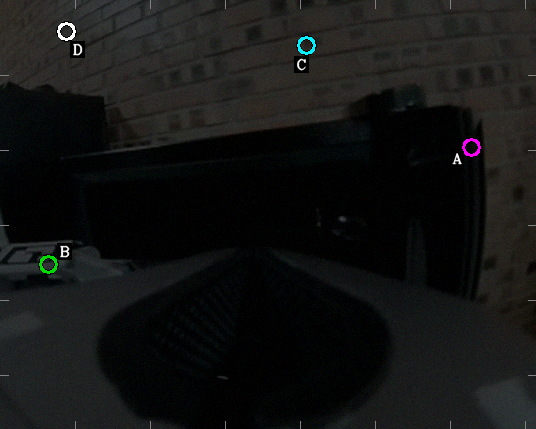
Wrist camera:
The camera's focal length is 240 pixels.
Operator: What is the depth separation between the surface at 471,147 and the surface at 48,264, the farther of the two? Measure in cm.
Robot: 4.6
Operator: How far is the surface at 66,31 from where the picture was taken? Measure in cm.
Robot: 57.7
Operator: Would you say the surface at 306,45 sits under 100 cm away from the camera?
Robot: yep
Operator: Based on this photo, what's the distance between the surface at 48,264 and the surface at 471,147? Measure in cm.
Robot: 30.8
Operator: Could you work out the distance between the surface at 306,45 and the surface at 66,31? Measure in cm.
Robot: 96.1
